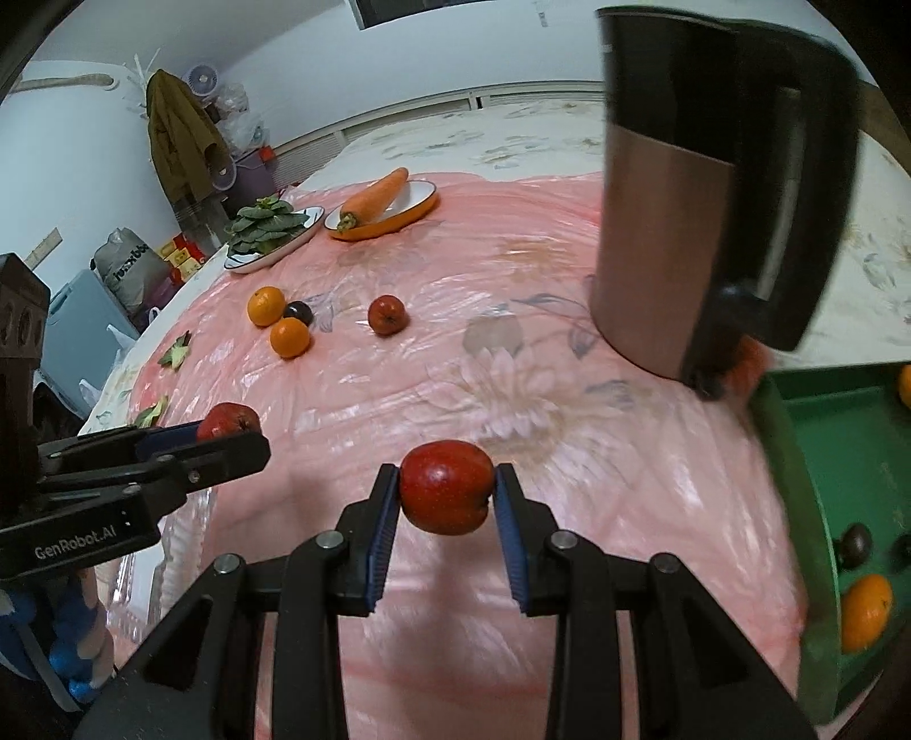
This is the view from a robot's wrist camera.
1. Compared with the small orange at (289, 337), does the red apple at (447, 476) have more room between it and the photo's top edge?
yes
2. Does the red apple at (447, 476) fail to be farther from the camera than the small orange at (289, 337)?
yes
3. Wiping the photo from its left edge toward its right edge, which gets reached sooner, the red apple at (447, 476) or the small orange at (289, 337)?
the small orange
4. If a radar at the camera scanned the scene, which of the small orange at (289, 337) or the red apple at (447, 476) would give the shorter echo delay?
the red apple
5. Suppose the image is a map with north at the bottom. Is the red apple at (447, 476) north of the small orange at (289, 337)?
yes
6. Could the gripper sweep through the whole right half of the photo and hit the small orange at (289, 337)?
no
